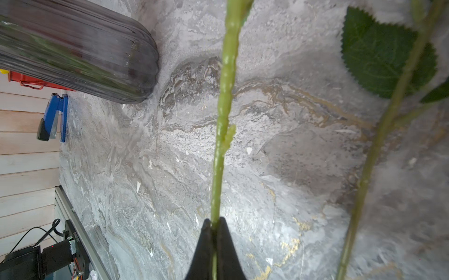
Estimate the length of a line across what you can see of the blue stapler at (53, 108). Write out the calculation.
Real size ≈ 13.8 cm
Edges: (50, 138), (55, 93)
Size in pixels = sqrt((55 - 50)^2 + (138 - 93)^2) = 45 px
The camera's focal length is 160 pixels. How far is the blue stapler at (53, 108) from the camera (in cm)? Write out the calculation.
Depth = focal length * real size / size in pixels = 160 * 13.8 / 45 = 49.1 cm
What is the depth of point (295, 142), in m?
0.116
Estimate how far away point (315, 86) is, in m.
0.108
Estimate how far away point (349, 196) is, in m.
0.098
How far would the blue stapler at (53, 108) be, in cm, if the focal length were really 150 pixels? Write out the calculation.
Depth = focal length * real size / size in pixels = 150 * 13.8 / 45 = 46.0 cm
